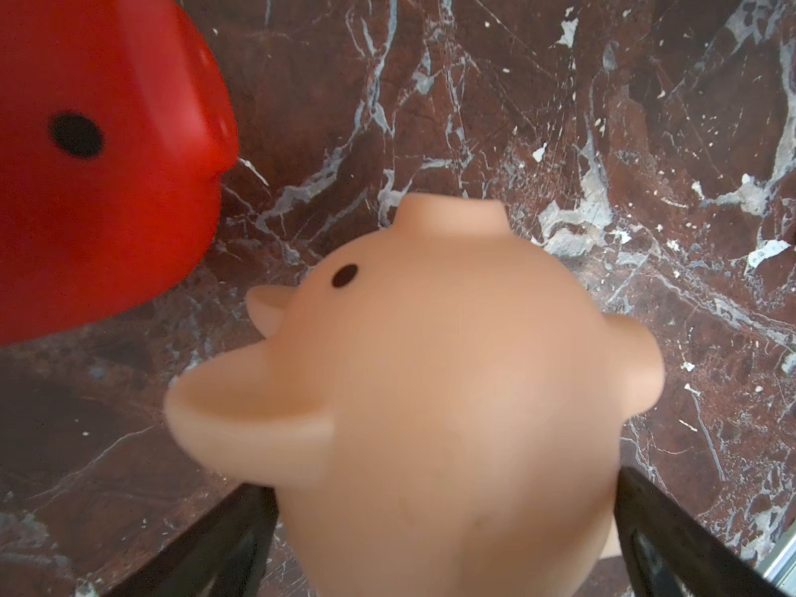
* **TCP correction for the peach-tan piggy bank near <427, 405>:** 0.3 centimetres to the left / 4.2 centimetres up
